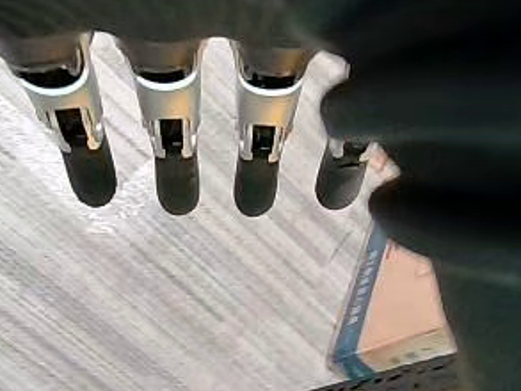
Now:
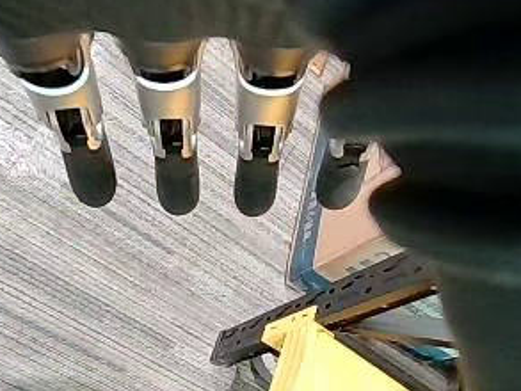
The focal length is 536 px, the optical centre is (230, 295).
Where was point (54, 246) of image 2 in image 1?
[114, 300]
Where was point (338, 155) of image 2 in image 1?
on the gripper
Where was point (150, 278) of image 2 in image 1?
[197, 341]
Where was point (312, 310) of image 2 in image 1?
out of view
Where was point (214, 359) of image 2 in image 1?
out of view
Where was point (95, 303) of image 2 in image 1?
[143, 359]
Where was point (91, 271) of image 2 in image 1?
[144, 328]
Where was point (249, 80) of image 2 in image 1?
on the gripper
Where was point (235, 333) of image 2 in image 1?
out of view
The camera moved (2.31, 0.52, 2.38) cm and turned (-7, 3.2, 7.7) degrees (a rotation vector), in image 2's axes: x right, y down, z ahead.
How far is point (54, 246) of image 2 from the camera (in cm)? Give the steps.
In image 1: (114, 300)
Lens distortion: small
With the camera's turn undone = (114, 300) rotated by (7, -3.2, -7.7) degrees = (79, 252)
Parallax in x = 79 − 54 = 25 px
Pixels from centre = 79 − 230 = -151 px
Depth = (focal length × move right − pixels from centre × move ahead) / parallax = (536 × 2.31 − (-151) × 2.38) / 25 = (1238.16 − (-359.38)) / 25 = 1597.54 / 25 = 63.9 cm
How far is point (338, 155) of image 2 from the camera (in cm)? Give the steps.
In image 1: it moves with the camera, so can't triangulate
Estimated depth ≈ 14.1 cm
